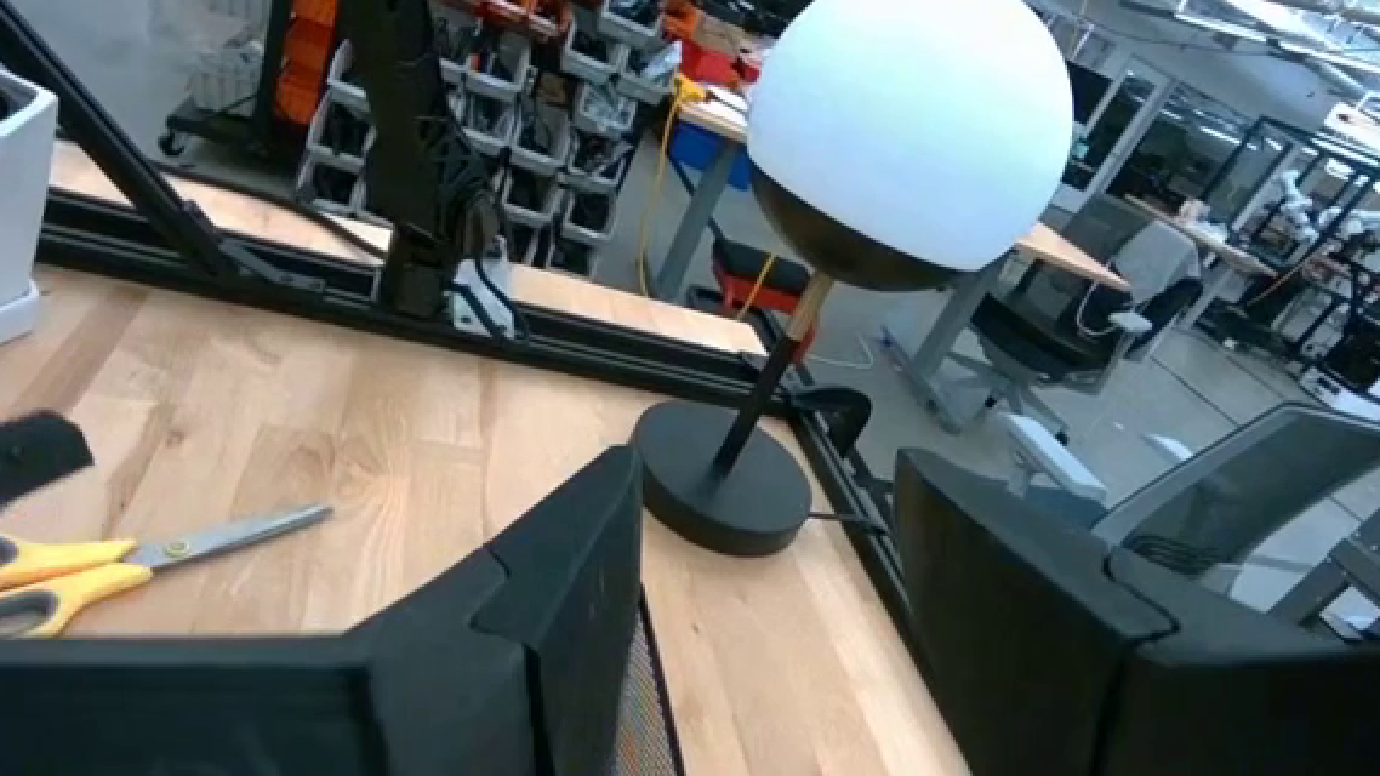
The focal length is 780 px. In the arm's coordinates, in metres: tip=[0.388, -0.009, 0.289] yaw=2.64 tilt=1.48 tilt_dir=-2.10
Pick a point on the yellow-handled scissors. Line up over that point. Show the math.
Yellow-handled scissors: at (44, 580)
Going straight down, the gripper lands: below the image
Gap right in the image ≈ -0.214 m
Gap up in the image ≈ 0.177 m
Image right, in the arm's axes = (cos(yaw), sin(yaw)) = (cos(2.64), sin(2.64)) = (-0.877, 0.481)
Image up, in the arm's axes = (-sin(yaw), cos(yaw)) = (-0.481, -0.877)
Move = gap right × image right + gap up × image up = -0.214 × (-0.877, 0.481) + 0.177 × (-0.481, -0.877) = (0.103, -0.258) m
Goal = tip + move = (0.388, -0.009) + (0.103, -0.258) = (0.491, -0.267) m
Length of the move = √(0.103² + (-0.258)²) = 0.278 m
Lined up to begin with (within 0.02 m)? 0.278 ≥ 0.02, so no
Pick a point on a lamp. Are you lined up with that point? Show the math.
Lamp: at (913, 93)
Going straight down, the gripper lands: below the image
Gap right in the image ≈ 0.103 m
Gap up in the image ≈ 0.357 m
Image right, in the arm's axes = (cos(yaw), sin(yaw)) = (cos(2.64), sin(2.64)) = (-0.877, 0.481)
Image up, in the arm's axes = (-sin(yaw), cos(yaw)) = (-0.481, -0.877)
Move = gap right × image right + gap up × image up = 0.103 × (-0.877, 0.481) + 0.357 × (-0.481, -0.877) = (-0.262, -0.264) m
Goal = tip + move = (0.388, -0.009) + (-0.262, -0.264) = (0.126, -0.273) m
Length of the move = √((-0.262)² + (-0.264)²) = 0.372 m
Lined up (within 0.02 m)? 0.372 ≥ 0.02, so no
